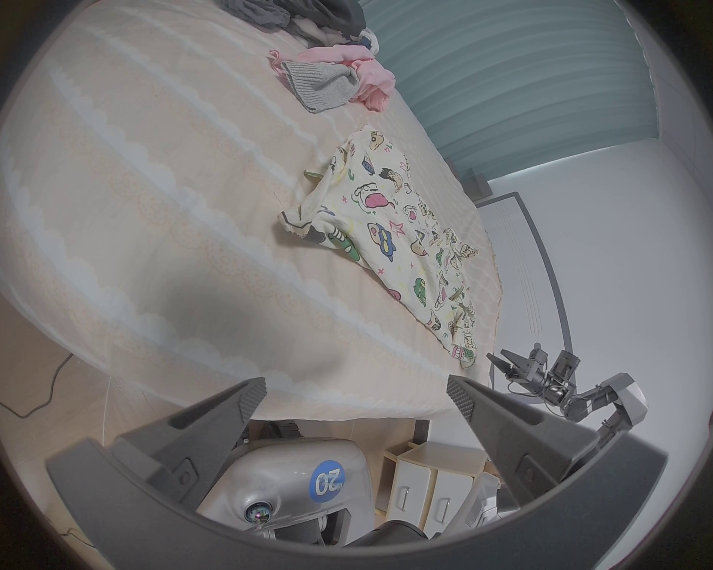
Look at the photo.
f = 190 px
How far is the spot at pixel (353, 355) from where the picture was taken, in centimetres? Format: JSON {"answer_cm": 18.4}
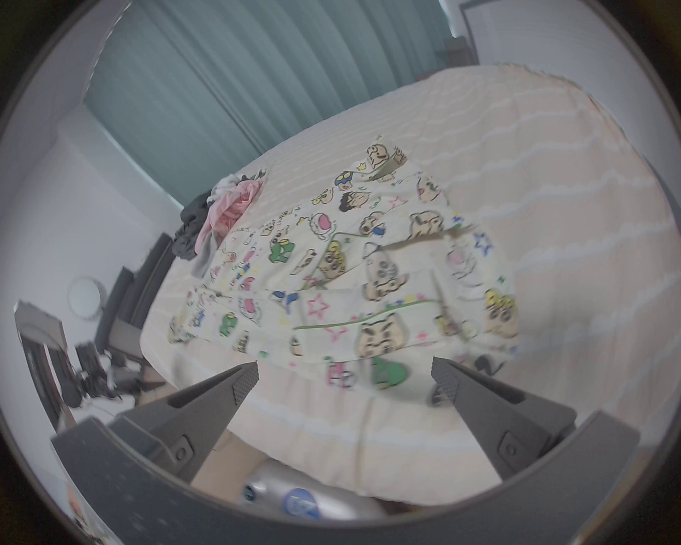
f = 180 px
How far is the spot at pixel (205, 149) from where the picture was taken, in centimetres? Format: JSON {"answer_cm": 135.8}
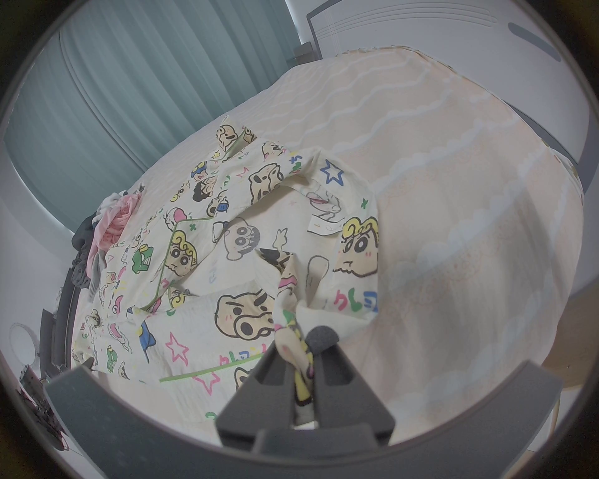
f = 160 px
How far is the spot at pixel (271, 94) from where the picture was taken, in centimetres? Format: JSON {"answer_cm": 47.9}
